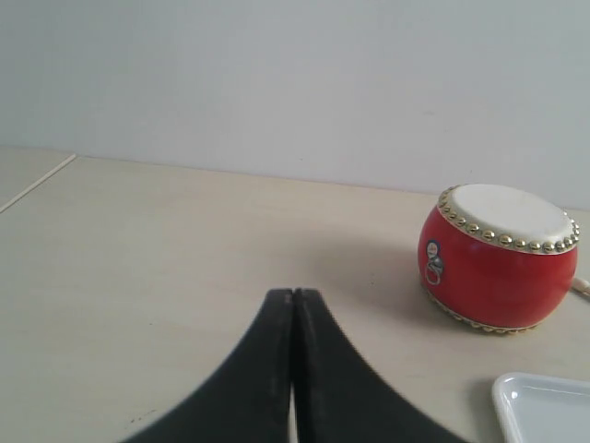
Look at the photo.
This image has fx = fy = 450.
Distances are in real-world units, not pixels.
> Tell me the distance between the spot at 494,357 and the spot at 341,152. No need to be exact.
About 0.37 m.
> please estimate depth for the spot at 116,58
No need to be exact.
About 0.65 m.
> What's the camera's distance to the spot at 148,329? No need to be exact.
About 0.40 m.
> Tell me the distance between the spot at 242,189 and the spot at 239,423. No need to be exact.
About 0.61 m.
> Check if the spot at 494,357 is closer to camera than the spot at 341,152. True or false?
True.
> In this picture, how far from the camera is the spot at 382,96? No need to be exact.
About 0.65 m.
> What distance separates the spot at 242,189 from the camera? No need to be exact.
About 0.67 m.
